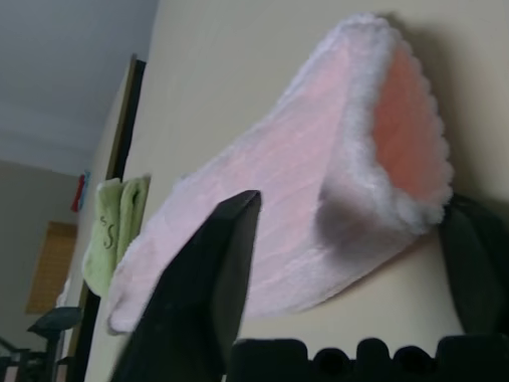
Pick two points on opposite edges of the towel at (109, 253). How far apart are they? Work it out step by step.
Actual span ≈ 16.0 cm
Endpoints: (102, 296), (122, 184)
Span in the image = √((122 - 102)² + (296 - 184)²) = 114 px
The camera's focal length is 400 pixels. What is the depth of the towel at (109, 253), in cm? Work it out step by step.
Depth = focal length · actual span / span in the image = 400 · 16.0 / 114 = 56.1 cm
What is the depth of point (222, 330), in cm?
8.4
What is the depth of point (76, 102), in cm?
202.0
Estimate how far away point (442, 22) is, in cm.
14.4
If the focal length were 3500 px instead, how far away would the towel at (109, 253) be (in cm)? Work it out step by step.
Depth = focal length · actual span / span in the image = 3500 · 16.0 / 114 = 491.2 cm
